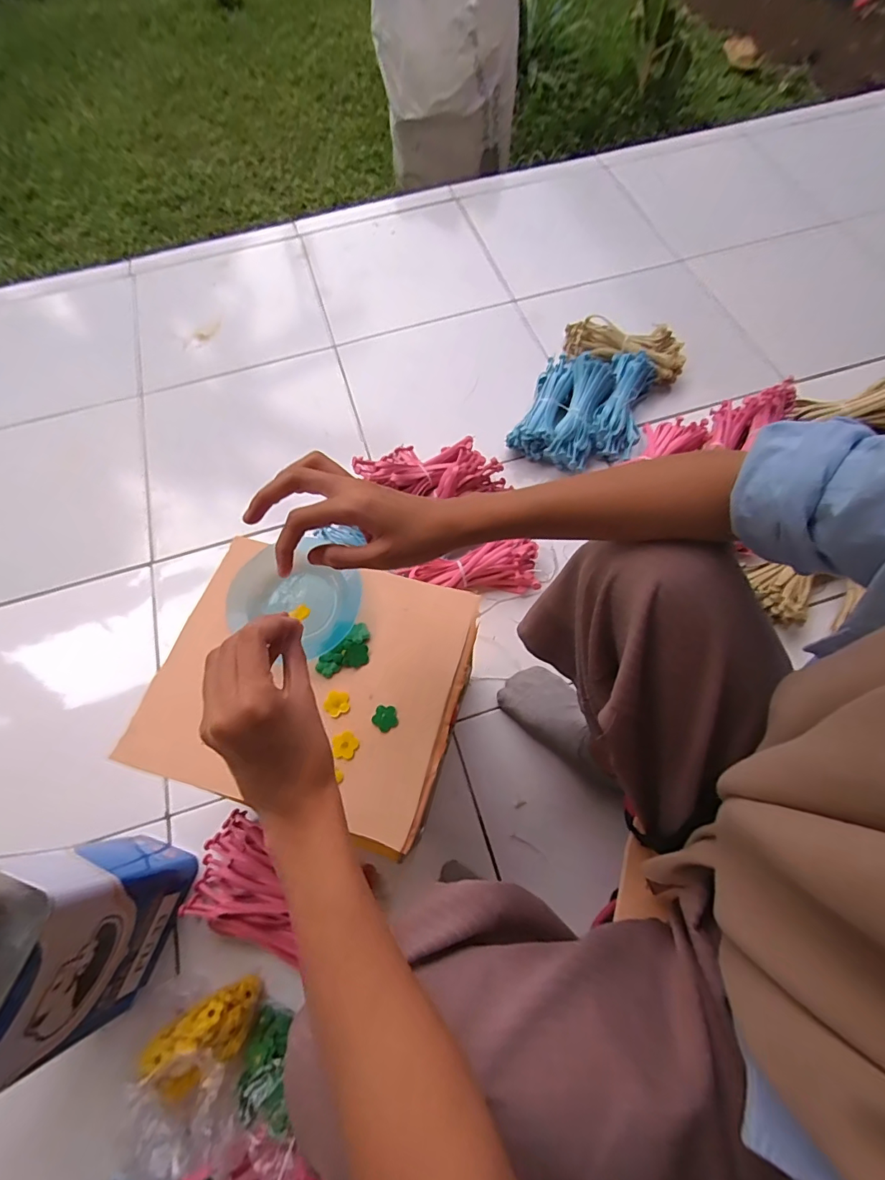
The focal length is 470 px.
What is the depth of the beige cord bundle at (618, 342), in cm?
88.5
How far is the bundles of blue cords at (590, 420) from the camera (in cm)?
83.0
